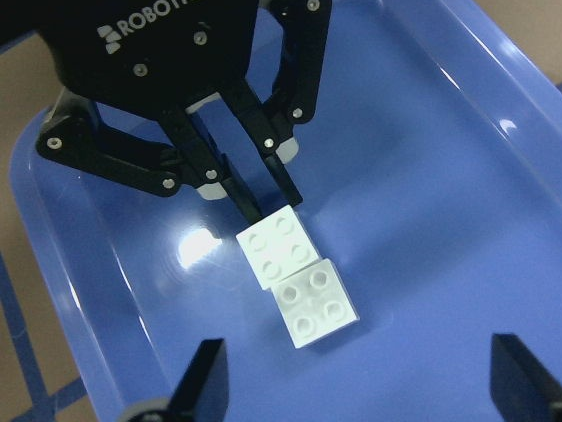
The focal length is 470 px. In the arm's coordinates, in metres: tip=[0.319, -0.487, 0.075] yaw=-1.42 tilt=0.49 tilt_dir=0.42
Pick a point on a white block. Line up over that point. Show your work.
White block: at (312, 299)
Spot straight below the gripper: (368, 351)
Error right in the picture ≈ -0.023 m
Error up in the picture ≈ 0.023 m
Picture right, in the arm's axes = (cos(yaw), sin(yaw)) = (cos(-1.42), sin(-1.42)) = (0.150, -0.989)
Picture up, in the arm's axes = (-sin(yaw), cos(yaw)) = (0.989, 0.150)
Move = error right × picture right + error up × picture up = -0.023 × (0.150, -0.989) + 0.023 × (0.989, 0.150) = (0.019, 0.026) m
New position = tip + move = (0.319, -0.487) + (0.019, 0.026) = (0.338, -0.461) m
Length of the move = √(0.019² + 0.026²) = 0.032 m
Lined up to begin with (within 0.02 m)? 0.032 ≥ 0.02, so no
